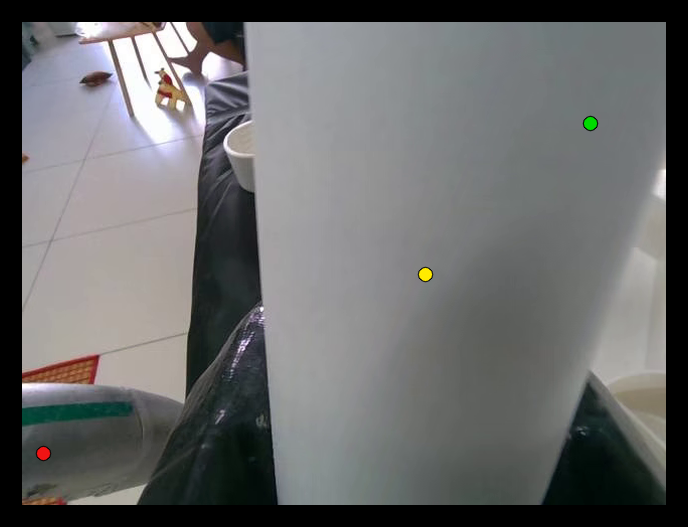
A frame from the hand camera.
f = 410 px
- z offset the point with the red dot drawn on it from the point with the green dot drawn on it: 229 millimeters
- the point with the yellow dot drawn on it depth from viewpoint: 54 millimeters
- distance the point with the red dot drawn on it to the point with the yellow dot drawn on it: 336 millimeters
